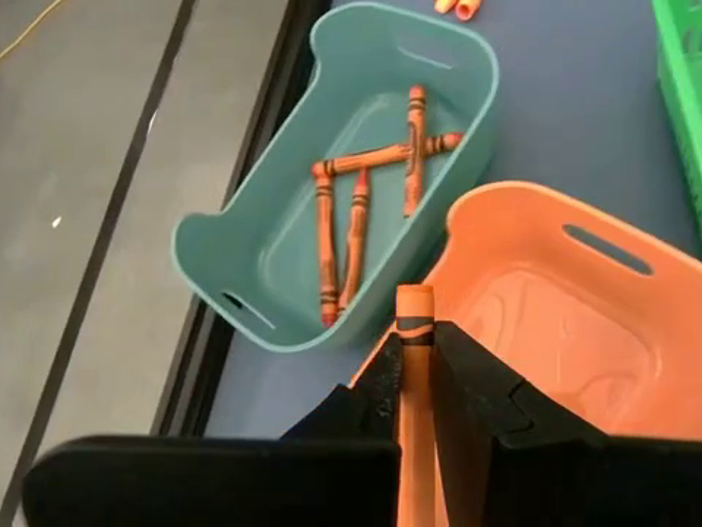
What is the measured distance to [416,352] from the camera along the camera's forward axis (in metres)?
0.093

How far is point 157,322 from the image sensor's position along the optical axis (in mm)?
1379

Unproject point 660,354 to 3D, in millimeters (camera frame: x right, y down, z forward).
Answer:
(120, 35, 181)

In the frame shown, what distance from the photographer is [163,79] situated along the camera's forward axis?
1.682 meters

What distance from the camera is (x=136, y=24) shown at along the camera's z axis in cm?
183.9

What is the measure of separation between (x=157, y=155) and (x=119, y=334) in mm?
597

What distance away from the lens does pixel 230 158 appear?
4.769ft

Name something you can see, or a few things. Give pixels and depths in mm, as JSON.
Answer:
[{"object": "teal bin", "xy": [256, 249], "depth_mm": 264}, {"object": "orange bin", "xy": [571, 314], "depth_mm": 199}, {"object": "orange crayon", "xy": [413, 330], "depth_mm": 99}]

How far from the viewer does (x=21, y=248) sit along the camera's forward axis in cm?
172.0

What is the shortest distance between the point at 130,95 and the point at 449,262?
1858mm

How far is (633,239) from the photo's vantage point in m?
0.150

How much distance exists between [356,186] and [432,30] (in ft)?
0.273

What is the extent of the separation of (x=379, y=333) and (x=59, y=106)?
84.22 inches

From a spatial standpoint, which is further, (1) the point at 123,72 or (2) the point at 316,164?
(1) the point at 123,72

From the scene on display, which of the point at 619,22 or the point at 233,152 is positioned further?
the point at 233,152

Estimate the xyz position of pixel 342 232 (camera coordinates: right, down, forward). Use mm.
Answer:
(-4, -17, 256)

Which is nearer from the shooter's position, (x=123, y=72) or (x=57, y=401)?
(x=57, y=401)

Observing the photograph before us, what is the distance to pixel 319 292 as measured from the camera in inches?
9.86
